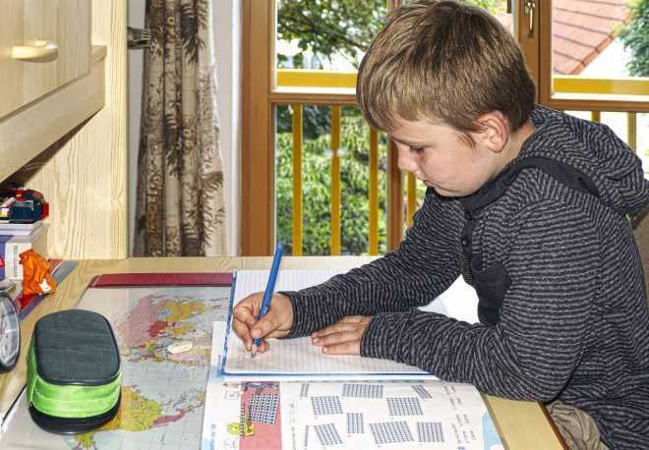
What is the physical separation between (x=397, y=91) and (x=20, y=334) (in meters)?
0.49

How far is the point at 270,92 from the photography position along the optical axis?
2.96 metres

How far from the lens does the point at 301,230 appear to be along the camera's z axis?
130 inches

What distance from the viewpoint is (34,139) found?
99cm

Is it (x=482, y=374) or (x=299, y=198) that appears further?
(x=299, y=198)

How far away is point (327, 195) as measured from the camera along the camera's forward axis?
3354 millimetres

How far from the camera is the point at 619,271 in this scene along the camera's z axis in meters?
1.08

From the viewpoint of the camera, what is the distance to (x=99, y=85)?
4.84 ft

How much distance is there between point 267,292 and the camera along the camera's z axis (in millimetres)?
1146

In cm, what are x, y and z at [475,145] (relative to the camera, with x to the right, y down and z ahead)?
(17, -9, 105)

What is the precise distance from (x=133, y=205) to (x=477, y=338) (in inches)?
75.9

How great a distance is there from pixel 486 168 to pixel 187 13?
1.70 metres

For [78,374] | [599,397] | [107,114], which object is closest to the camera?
[78,374]

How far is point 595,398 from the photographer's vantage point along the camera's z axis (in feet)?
3.70

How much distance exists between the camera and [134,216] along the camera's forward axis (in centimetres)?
280

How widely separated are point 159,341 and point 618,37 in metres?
2.43

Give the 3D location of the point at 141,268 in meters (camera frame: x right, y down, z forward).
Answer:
(-0.28, 0.07, 1.48)

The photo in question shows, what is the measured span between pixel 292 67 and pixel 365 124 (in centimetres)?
36

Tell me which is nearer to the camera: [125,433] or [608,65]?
[125,433]

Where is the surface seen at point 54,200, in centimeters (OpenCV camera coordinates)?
(-44, -4, 155)

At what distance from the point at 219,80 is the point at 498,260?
1.85 metres

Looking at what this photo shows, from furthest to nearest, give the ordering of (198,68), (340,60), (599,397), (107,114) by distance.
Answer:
(340,60), (198,68), (107,114), (599,397)

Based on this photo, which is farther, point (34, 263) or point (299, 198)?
point (299, 198)
